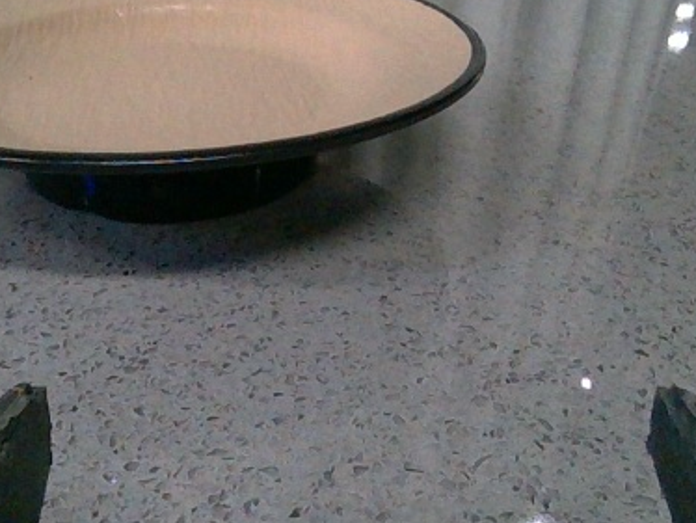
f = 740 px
If you measured straight from pixel (575, 105) to pixel (508, 393) with a ruler, what would you get in cm? Answer: approx 21.1 cm
I want to know how far pixel (25, 414) is from the camera. (in cm) Answer: The camera is 8.8 cm from pixel (25, 414).
In this picture, how far from the camera is pixel (40, 430) in cm? Answer: The depth is 9.3 cm.
Estimate the true distance between pixel (438, 339) and pixel (374, 402). (in cm) Answer: Around 3.1 cm.
